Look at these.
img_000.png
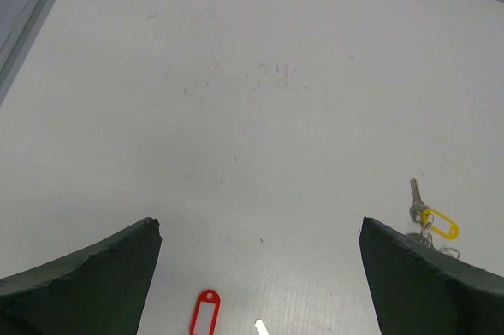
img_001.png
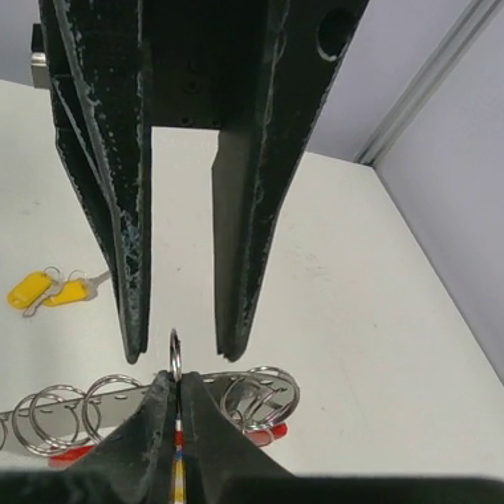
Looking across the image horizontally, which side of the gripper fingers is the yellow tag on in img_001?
left
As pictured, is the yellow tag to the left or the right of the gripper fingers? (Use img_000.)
right
